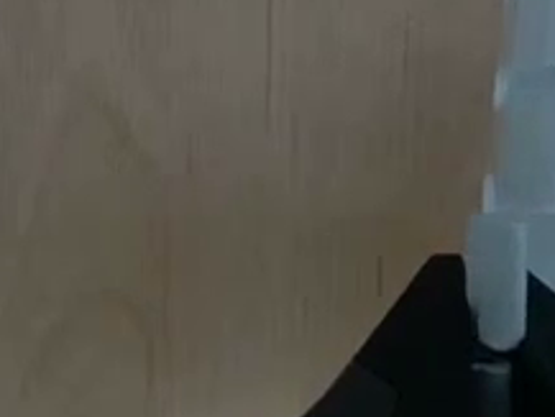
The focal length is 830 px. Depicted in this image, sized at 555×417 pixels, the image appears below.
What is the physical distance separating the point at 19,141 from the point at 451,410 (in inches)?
3.44

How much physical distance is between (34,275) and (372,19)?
6.4 centimetres

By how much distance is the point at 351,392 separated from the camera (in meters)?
0.070

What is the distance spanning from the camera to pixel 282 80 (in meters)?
0.121

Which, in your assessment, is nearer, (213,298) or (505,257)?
(505,257)

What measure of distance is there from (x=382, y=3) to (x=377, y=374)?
63 millimetres

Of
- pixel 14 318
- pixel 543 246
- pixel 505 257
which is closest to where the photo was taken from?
pixel 505 257

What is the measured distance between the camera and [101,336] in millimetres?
133

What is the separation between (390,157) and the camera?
120 mm

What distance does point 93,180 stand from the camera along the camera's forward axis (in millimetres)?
130

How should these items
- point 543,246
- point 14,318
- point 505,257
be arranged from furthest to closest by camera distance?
point 14,318, point 543,246, point 505,257

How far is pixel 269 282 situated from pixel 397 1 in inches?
1.79

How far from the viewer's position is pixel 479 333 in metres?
0.082

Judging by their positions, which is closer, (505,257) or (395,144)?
(505,257)

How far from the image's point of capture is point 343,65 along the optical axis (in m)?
0.119

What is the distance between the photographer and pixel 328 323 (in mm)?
126

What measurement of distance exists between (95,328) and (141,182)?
2.4cm

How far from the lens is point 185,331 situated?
131 millimetres

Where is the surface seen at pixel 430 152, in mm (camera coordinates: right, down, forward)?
(22, -8, 119)

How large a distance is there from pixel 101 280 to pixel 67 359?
0.045ft

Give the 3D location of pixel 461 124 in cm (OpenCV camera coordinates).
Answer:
(2.7, -1.2, 11.7)

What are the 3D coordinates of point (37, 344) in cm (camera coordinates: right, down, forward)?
(-3.6, 2.1, 13.6)
